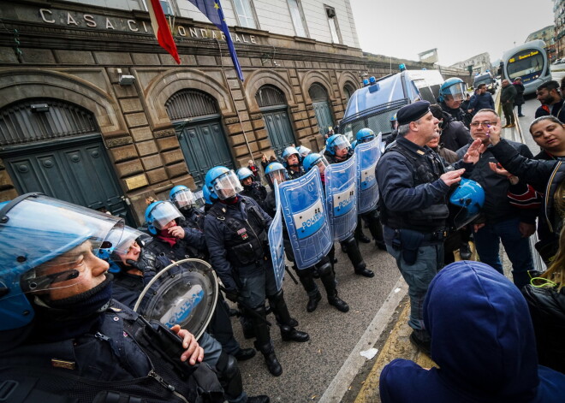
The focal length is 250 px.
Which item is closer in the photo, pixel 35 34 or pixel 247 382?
pixel 247 382

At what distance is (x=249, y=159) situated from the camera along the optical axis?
1012cm

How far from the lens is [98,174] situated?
669 cm

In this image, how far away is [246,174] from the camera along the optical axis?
16.2 ft

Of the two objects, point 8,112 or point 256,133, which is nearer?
point 8,112

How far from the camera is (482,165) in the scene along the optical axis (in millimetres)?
2449

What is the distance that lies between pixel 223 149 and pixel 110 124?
12.4 ft

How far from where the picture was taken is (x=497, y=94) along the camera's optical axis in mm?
17234

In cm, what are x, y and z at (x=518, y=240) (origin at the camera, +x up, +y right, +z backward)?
(-36, 217, -234)

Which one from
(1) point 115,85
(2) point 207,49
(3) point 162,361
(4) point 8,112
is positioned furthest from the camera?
(2) point 207,49

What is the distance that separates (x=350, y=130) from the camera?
6844mm

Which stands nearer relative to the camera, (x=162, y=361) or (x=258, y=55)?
(x=162, y=361)

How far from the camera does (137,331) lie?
122 cm

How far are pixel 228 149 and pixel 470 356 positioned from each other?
9765 millimetres

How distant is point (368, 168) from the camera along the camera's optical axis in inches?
154

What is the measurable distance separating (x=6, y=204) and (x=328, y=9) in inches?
772

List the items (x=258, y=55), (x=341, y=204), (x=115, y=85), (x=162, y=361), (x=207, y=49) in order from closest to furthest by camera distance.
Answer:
(x=162, y=361) < (x=341, y=204) < (x=115, y=85) < (x=207, y=49) < (x=258, y=55)

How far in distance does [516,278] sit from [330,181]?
207 centimetres

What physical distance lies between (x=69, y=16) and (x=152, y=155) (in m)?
3.64

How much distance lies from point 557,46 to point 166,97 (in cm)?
8480

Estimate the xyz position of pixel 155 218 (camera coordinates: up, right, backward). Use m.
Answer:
(-0.20, -1.45, -2.91)

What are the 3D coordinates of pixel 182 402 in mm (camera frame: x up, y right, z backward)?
(-895, -444, -1132)

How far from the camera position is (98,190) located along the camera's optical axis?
664 centimetres
